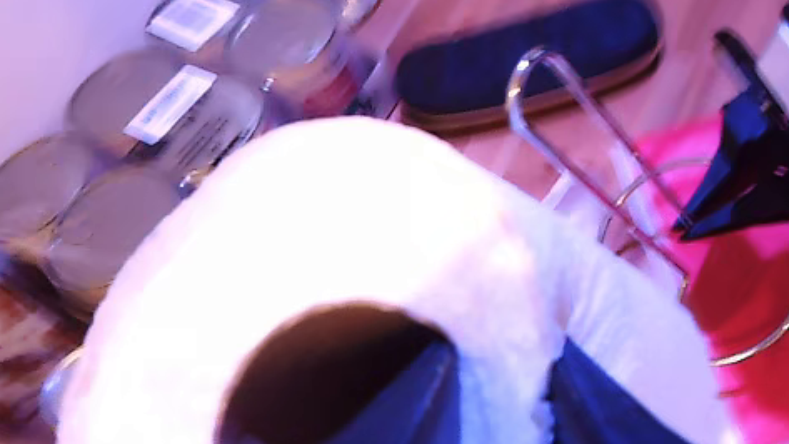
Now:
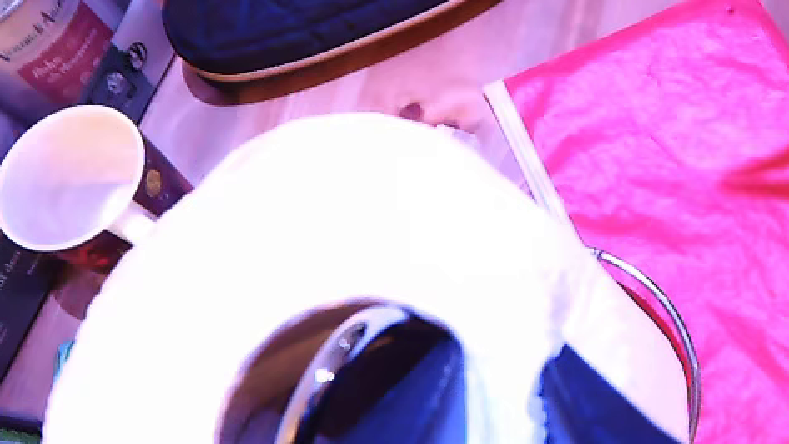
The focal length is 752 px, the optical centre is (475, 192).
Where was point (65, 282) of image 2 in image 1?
hidden
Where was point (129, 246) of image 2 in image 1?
hidden
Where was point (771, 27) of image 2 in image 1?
out of view
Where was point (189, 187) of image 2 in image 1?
hidden
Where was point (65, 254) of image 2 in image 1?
hidden
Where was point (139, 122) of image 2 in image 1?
hidden
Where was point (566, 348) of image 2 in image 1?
moved
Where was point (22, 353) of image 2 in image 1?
hidden
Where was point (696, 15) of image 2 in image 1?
hidden
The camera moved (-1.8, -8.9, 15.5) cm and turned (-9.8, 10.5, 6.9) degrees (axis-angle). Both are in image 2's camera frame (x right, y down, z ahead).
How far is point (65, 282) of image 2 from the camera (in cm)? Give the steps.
In image 1: hidden, so can't triangulate
Estimated depth ≈ 44.9 cm
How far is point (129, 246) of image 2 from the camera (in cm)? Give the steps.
In image 1: hidden, so can't triangulate
Estimated depth ≈ 38.8 cm
